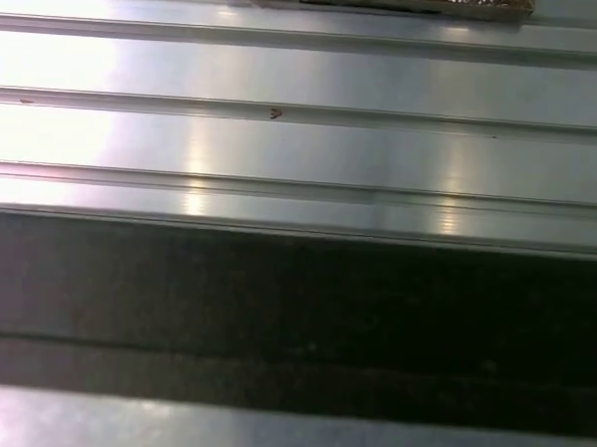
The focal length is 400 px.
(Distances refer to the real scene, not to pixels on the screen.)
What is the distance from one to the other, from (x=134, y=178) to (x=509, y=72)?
0.201 m

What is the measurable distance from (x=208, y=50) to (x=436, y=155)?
0.130 m

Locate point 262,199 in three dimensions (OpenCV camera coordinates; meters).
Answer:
(-0.018, -0.012, 0.199)

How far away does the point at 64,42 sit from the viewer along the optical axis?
208mm

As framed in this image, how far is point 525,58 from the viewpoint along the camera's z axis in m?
0.208

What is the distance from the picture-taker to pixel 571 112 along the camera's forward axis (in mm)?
204

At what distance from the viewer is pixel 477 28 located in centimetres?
20.9

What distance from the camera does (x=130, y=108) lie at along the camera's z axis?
0.671 feet

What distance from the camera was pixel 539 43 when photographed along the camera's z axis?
8.22 inches

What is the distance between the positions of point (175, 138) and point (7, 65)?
3.93 inches

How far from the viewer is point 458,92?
0.676ft

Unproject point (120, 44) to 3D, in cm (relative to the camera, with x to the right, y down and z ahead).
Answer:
(-9.5, -9.5, 20.9)

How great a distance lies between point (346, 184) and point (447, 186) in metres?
0.050

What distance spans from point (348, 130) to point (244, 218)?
2.72 inches

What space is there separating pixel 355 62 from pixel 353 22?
0.071ft

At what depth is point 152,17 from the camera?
0.211 metres

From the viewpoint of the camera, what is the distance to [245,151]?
0.202m

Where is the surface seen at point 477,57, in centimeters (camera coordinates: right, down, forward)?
(9.3, -8.6, 20.8)
